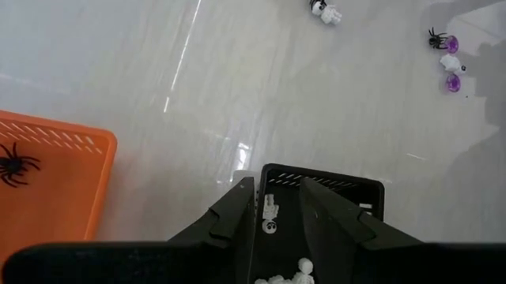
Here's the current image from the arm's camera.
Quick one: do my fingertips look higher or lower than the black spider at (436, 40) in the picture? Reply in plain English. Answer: In the picture, the fingertips appear lower than the black spider at (436, 40).
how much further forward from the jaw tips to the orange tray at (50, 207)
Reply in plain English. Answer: Close to 6.9 centimeters.
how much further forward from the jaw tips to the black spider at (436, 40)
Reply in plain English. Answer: Close to 27.0 centimeters.
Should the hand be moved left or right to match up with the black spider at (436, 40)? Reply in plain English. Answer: right
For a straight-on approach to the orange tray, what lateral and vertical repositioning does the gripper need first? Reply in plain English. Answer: Move 16.8 centimeters left and 5.7 centimeters down.
